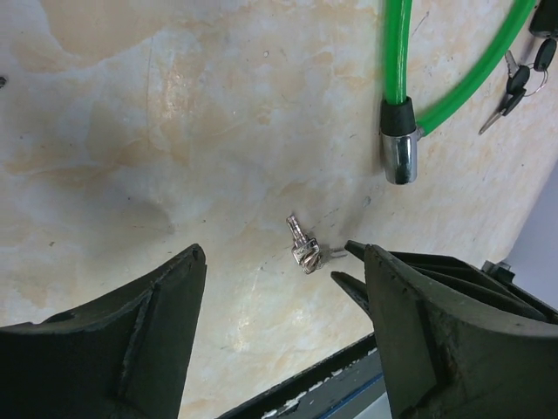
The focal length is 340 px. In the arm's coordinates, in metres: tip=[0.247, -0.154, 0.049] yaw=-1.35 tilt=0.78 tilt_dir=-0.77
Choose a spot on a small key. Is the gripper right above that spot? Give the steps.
Small key: pixel (512, 102)
Going straight down, the gripper lands at: (235, 219)
Error right in the picture ≈ 0.317 m
Error up in the picture ≈ 0.024 m
Picture right, in the arm's axes = (cos(yaw), sin(yaw)) = (cos(-1.35), sin(-1.35)) = (0.219, -0.976)
Picture up, in the arm's axes = (-sin(yaw), cos(yaw)) = (0.976, 0.219)
Move = error right * picture right + error up * picture up = 0.317 * (0.219, -0.976) + 0.024 * (0.976, 0.219) = (0.093, -0.304) m
Target = tip + move = (0.247, -0.154) + (0.093, -0.304) = (0.340, -0.458) m
Length of the move = sqrt(0.093^2 + (-0.304)^2) = 0.318 m
Lined up (within 0.02 m)? 0.318 >= 0.02, so no
